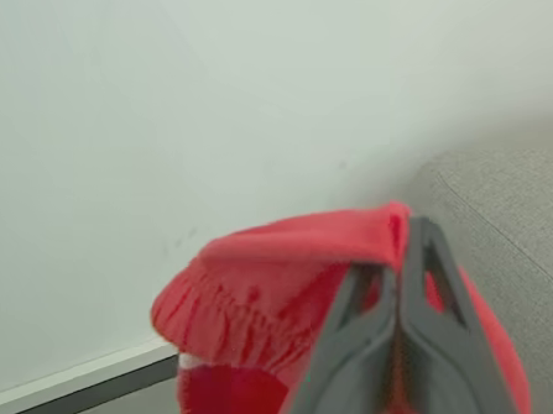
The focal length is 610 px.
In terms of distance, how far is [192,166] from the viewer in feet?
2.11

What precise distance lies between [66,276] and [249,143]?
8.93 inches

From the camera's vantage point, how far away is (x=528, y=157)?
2.049 feet

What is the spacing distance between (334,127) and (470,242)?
0.730ft

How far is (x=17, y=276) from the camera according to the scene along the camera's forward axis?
0.62 metres

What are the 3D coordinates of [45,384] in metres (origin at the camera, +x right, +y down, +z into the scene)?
(-0.247, 0.193, 0.696)

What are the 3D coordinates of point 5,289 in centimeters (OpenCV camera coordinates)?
(-25.4, 7.9, 62.1)

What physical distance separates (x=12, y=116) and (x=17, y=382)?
0.31 meters

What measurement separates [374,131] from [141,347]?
1.243 ft

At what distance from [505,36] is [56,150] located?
1.797 ft

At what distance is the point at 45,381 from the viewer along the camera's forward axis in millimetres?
698

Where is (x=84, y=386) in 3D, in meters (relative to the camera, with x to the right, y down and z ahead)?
(-0.212, 0.202, 0.716)

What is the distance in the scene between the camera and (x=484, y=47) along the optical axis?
2.428ft

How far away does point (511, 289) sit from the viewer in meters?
0.53

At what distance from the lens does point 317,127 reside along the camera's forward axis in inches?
27.19

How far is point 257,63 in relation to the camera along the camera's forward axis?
61.1 centimetres

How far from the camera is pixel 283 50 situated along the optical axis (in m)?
0.62

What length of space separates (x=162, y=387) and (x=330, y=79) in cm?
42.9
